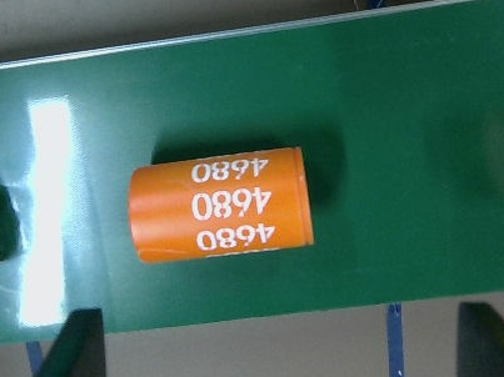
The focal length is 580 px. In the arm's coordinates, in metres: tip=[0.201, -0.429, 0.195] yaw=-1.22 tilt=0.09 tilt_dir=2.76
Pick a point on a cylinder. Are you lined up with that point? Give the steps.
Cylinder: at (240, 202)
Spot straight below the gripper: (274, 212)
Error right in the image ≈ -0.015 m
Error up in the image ≈ 0.003 m
Image right, in the arm's axes = (cos(yaw), sin(yaw)) = (cos(-1.22), sin(-1.22)) = (0.344, -0.939)
Image up, in the arm's axes = (-sin(yaw), cos(yaw)) = (0.939, 0.344)
Move = error right * image right + error up * image up = -0.015 * (0.344, -0.939) + 0.003 * (0.939, 0.344) = (-0.002, 0.015) m
Goal = tip + move = (0.201, -0.429) + (-0.002, 0.015) = (0.199, -0.414) m
Distance to move = sqrt((-0.002)^2 + 0.015^2) = 0.015 m
Lined up (within 0.02 m)? 0.015 < 0.02, so yes
